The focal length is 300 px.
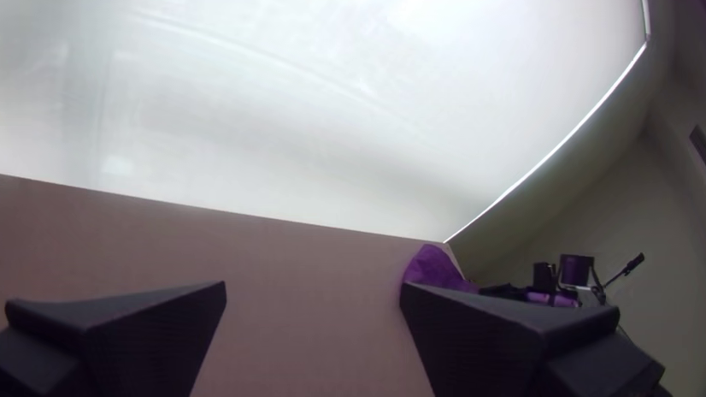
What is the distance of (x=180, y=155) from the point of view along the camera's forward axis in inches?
19.29

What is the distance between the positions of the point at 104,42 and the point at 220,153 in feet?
1.02

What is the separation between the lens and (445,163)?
78.0 centimetres

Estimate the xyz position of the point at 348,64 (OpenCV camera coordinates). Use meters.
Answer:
(-0.002, -0.228, 0.468)

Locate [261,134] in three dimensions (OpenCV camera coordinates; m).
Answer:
(-0.166, -0.120, 0.520)

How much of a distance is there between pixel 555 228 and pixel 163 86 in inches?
83.76

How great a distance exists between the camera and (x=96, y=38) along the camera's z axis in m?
0.27

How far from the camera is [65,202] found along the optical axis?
0.27 metres

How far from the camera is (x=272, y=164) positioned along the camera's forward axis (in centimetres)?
58.6

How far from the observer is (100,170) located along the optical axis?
434 millimetres

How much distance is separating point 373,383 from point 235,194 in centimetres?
47.6

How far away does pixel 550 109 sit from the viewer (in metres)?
0.75

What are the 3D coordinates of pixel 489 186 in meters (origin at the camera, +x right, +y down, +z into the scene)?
(0.480, -0.048, 0.958)

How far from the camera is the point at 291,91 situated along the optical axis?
1.553 ft

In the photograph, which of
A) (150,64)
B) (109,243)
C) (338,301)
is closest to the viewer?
(109,243)

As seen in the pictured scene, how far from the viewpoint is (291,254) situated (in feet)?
1.63

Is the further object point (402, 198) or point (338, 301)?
point (402, 198)

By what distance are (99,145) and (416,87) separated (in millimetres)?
630

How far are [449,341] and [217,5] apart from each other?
17.72 inches

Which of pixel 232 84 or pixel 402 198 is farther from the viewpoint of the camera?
pixel 402 198

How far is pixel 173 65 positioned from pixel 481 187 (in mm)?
940

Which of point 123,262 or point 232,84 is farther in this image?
point 232,84

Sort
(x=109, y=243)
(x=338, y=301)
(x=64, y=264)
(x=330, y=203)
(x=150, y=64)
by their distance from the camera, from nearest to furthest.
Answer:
(x=64, y=264)
(x=109, y=243)
(x=150, y=64)
(x=338, y=301)
(x=330, y=203)
